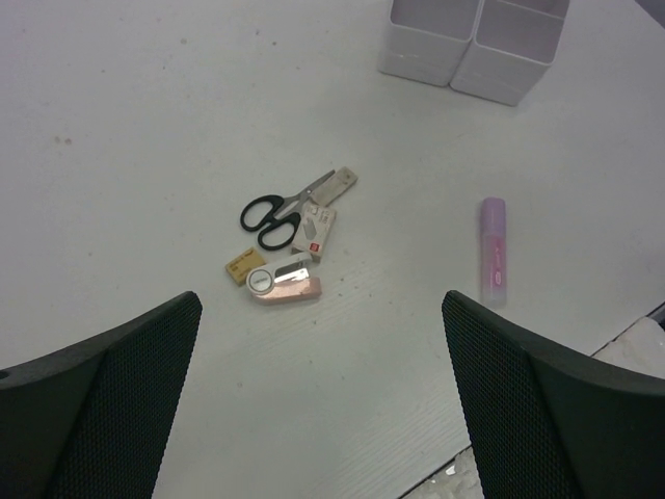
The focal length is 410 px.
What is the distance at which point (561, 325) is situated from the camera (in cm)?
40.5

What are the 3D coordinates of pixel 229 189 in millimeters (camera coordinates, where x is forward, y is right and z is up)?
(420, -114, 65)

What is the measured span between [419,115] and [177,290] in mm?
333

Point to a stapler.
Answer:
(289, 288)

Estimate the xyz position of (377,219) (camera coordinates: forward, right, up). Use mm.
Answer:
(426, 41, 34)

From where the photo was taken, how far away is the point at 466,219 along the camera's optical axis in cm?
43.7

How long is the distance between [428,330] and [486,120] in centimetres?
27.2

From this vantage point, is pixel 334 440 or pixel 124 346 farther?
pixel 334 440

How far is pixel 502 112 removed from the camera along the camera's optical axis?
496 millimetres

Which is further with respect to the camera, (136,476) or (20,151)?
(20,151)

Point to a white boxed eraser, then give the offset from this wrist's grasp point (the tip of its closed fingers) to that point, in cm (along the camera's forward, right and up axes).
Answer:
(314, 232), offset (24.8, -1.6, 4.4)

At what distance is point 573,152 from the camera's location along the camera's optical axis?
0.486 meters

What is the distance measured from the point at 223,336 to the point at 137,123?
25.4 centimetres

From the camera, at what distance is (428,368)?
0.377 metres

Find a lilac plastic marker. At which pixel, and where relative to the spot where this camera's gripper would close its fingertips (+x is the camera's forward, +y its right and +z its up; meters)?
(494,251), offset (0.270, 0.169, 0.026)

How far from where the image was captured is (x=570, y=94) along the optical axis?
20.47 inches

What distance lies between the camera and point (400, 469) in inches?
13.52

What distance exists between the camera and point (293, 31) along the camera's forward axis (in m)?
0.507

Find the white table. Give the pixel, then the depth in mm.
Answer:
[126, 125], 434 mm

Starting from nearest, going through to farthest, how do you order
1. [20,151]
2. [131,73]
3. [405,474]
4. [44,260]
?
1. [405,474]
2. [44,260]
3. [20,151]
4. [131,73]

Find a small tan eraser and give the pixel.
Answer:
[246, 266]

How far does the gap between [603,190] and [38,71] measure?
0.658m
